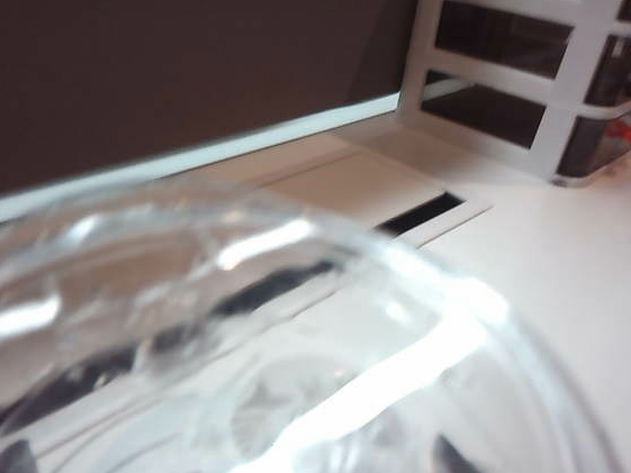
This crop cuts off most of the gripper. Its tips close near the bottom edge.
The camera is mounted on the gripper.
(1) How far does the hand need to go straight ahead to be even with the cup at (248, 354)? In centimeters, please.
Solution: 10.3 centimeters
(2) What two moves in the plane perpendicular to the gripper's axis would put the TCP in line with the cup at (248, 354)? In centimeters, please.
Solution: left 0.6 centimeters, down 6.2 centimeters
